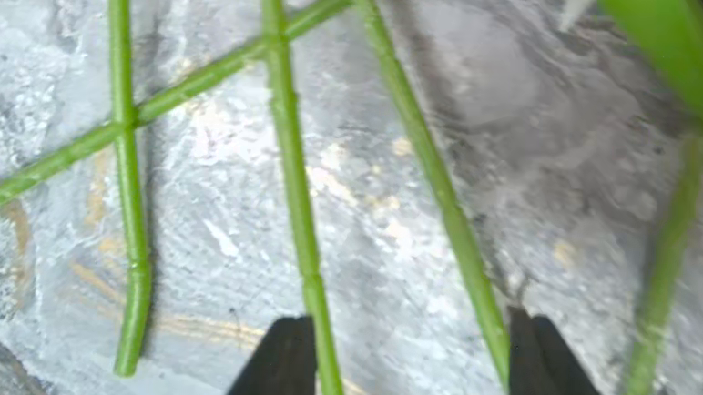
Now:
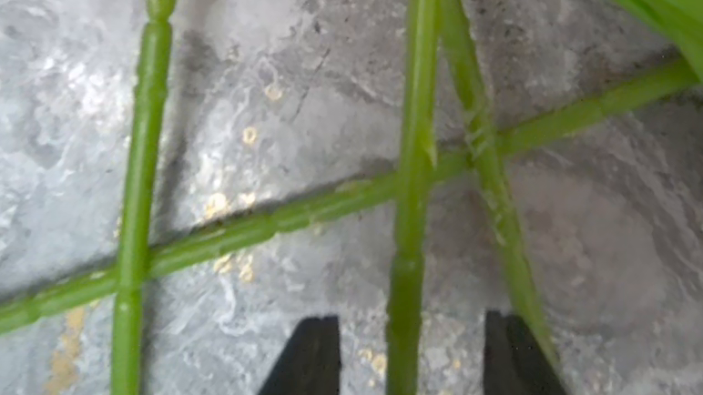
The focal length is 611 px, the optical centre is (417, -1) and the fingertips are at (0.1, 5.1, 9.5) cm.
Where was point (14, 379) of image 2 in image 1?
[65, 216]
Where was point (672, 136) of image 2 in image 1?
out of view
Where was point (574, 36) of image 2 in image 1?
out of view
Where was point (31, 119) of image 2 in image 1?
[56, 20]
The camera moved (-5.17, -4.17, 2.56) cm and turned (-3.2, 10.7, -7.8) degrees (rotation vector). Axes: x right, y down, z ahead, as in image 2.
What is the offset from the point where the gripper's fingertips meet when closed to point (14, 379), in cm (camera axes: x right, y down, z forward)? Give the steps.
Match in image 1: (65, 216)
Lens distortion: small
Corrected for the turn = (65, 216) rotated by (3.2, -10.7, 7.8) degrees = (-128, 143)
Parallax in y = 143 - 379 = -236 px
Pixels from centre = 143 - (-1) = 144 px
Depth = (focal length · move down - pixels from centre · move ahead) / parallax = (611 · (-4.17) - 144 · 2.56) / (-236) = (-2547.87 - 368.64) / (-236) = -2916.51 / (-236) = 12.4 cm
Right of the camera ≈ -8.2 cm
Down from the camera ≈ 7.2 cm
Offset = (right, down, depth) - fingertips = (-8.2, 7.2, 12.4) - (0.1, 5.1, 9.5) = (-8.3, 2.1, 2.9) cm
Between the fingers? no
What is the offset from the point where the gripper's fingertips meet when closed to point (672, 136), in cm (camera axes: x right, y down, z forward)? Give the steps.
Match in image 1: out of view, so can't triangulate
Depth ≈ 12.1 cm
Right of the camera ≈ 5.1 cm
Down from the camera ≈ 2.5 cm
Offset = (right, down, depth) - fingertips = (5.1, 2.5, 12.1) - (0.1, 5.1, 9.5) = (5.0, -2.6, 2.6) cm
Between the fingers? no
